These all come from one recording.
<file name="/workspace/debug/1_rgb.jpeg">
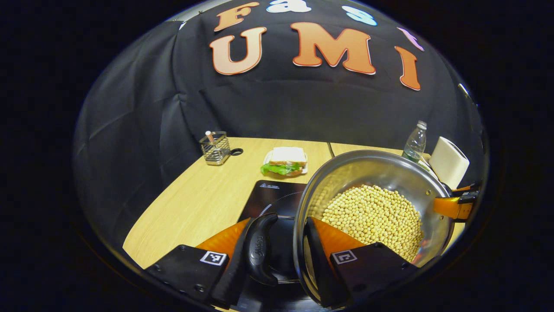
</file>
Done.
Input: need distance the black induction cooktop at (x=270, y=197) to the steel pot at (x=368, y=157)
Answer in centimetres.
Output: 21.5
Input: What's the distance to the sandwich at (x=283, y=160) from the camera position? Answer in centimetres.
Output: 41.8
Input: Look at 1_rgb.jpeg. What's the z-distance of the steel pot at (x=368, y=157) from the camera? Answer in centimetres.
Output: 18.5
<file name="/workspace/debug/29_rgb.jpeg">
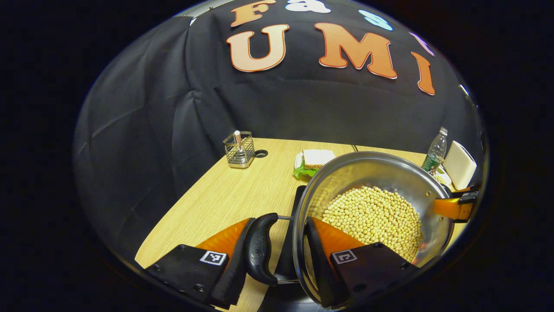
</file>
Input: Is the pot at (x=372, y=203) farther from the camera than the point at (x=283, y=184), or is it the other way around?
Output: point at (x=283, y=184)
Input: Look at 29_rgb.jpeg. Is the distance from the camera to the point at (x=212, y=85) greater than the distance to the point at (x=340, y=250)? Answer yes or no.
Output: Yes
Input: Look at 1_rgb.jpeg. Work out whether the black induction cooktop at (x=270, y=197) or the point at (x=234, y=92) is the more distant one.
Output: point at (x=234, y=92)
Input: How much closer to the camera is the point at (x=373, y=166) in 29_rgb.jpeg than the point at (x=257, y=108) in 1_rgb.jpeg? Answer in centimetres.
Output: 44.8
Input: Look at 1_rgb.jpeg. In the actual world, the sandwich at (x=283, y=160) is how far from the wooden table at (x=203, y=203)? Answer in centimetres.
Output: 27.7
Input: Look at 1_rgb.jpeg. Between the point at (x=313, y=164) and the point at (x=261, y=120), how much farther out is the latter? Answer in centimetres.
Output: 21.1
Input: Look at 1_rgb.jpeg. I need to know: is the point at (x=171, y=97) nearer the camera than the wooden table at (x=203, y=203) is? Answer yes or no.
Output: No
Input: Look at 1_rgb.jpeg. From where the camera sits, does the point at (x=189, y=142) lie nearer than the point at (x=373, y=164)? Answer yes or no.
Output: No
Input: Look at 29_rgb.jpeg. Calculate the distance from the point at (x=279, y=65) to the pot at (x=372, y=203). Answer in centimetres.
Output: 63.7
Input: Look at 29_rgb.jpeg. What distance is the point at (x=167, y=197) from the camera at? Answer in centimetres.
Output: 51.2
